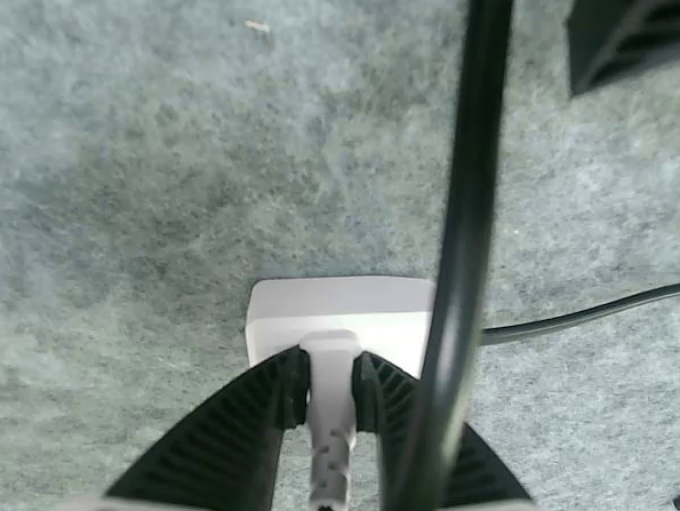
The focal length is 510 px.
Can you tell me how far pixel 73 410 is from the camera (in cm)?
14.1

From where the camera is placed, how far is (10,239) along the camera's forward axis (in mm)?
112

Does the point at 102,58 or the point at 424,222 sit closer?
the point at 102,58

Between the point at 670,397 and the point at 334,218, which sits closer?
the point at 334,218

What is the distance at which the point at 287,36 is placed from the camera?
0.304 feet

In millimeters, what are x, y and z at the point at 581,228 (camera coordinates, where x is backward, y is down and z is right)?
(-119, -6, 56)

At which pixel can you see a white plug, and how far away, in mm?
[328,361], 119 mm

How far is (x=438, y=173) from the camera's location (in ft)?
0.363

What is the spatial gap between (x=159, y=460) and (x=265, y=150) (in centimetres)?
5.9

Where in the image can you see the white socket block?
(340, 309)

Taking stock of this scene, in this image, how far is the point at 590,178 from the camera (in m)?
0.112

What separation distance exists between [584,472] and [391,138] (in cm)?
13.7

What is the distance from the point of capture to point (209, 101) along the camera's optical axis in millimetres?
98

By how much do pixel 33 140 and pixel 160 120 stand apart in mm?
25

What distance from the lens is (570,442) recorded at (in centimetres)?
16.1

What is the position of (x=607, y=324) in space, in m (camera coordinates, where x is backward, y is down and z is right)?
(-0.132, 0.018, 0.069)

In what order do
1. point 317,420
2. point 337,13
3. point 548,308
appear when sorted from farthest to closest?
point 548,308 → point 317,420 → point 337,13

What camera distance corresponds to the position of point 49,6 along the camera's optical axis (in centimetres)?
8.8
